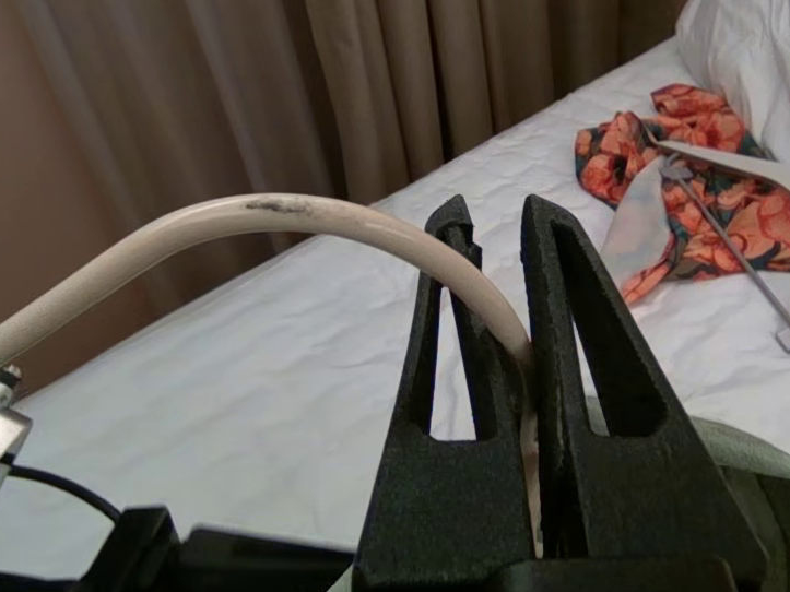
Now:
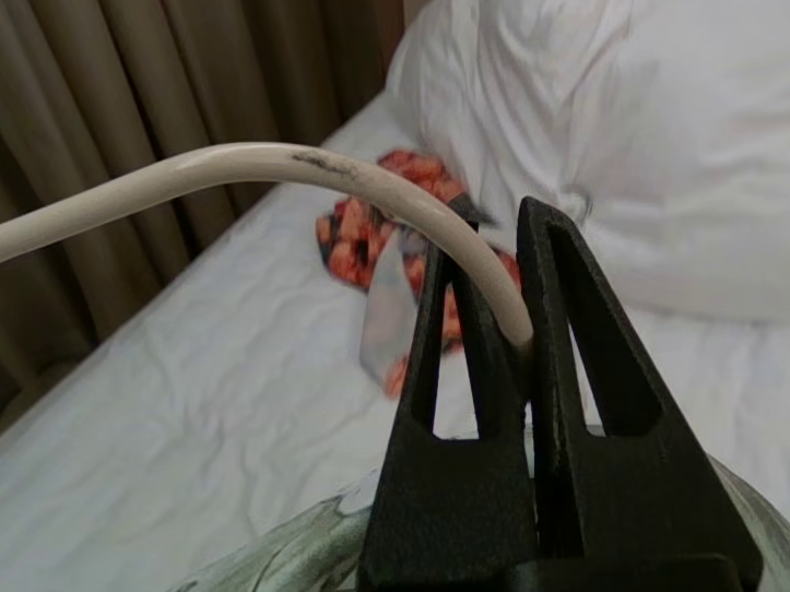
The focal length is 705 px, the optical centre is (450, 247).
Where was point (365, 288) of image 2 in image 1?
[615, 203]
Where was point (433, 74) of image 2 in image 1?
[733, 6]
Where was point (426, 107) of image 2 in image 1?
[718, 40]
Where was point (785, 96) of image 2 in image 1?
out of view
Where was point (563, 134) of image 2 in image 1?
out of view
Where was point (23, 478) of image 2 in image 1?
[267, 297]
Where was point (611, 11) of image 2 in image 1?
out of view
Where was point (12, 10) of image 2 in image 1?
out of view
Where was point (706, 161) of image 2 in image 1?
out of view
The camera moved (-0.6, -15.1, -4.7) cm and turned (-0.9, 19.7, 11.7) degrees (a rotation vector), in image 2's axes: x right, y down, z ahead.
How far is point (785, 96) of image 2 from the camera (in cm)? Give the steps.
Same point in image 1: out of view, so can't triangulate
Depth by eye ≈ 88.9 cm
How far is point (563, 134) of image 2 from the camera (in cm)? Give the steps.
Same point in image 1: out of view, so can't triangulate
Depth by eye ≈ 100.9 cm
